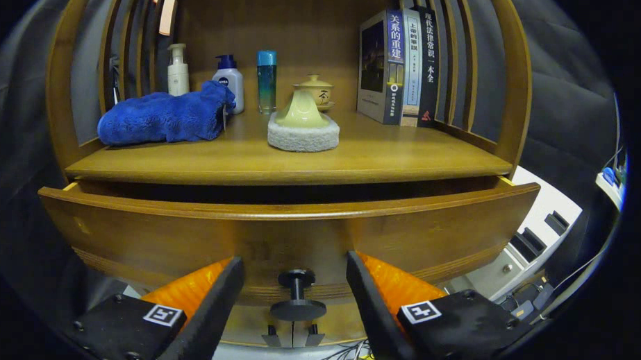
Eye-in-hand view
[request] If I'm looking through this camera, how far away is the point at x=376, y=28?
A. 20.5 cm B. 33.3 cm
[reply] B
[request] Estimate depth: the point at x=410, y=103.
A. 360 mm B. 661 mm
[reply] A
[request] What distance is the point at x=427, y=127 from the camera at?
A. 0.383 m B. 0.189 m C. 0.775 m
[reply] A
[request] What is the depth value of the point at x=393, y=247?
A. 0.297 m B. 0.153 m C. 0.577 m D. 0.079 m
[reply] B
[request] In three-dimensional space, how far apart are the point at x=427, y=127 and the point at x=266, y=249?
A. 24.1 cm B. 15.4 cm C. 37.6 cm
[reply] C
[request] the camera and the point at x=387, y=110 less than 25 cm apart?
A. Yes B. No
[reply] B
